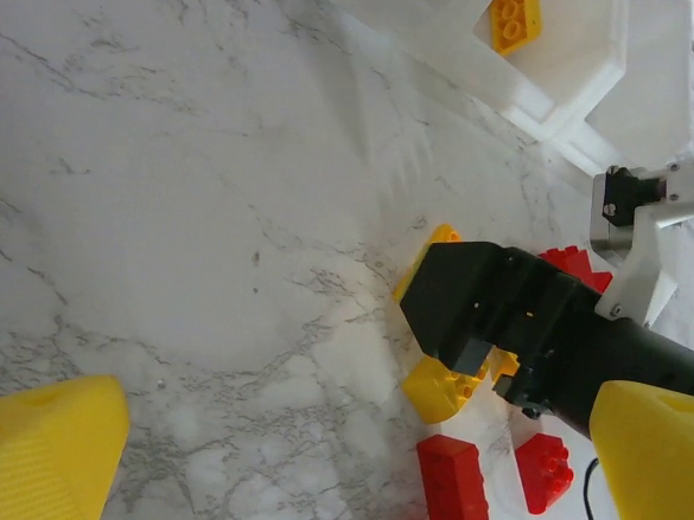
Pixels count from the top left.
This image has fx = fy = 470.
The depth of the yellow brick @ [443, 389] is 27.4cm.
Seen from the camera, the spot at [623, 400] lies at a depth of 8.4cm.
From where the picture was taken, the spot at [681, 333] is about 49.8cm away.
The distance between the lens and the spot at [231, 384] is 22.6cm.
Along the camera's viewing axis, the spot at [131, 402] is 20.1cm out.
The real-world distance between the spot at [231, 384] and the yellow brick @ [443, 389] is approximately 12.4cm.
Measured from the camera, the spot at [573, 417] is 19.5cm away.
